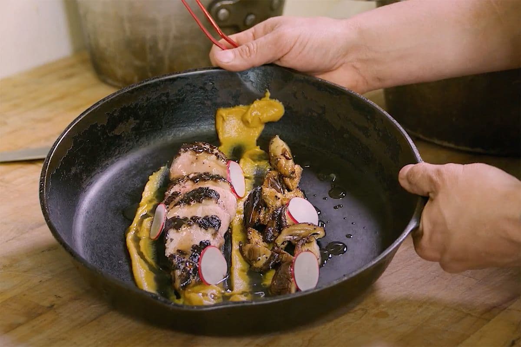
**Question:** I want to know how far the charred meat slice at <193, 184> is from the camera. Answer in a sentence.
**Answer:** In this image, the depth of the charred meat slice at <193, 184> is roughly 71.2 cm.

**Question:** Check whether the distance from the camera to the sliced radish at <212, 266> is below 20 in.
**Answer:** no

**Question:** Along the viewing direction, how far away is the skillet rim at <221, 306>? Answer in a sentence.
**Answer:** The skillet rim at <221, 306> appears at a camera distance of 55.7 cm.

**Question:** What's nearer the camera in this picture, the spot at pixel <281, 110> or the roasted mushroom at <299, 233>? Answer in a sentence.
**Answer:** Between the spot at pixel <281, 110> and the roasted mushroom at <299, 233>, the one closer to the camera is the roasted mushroom at <299, 233>.

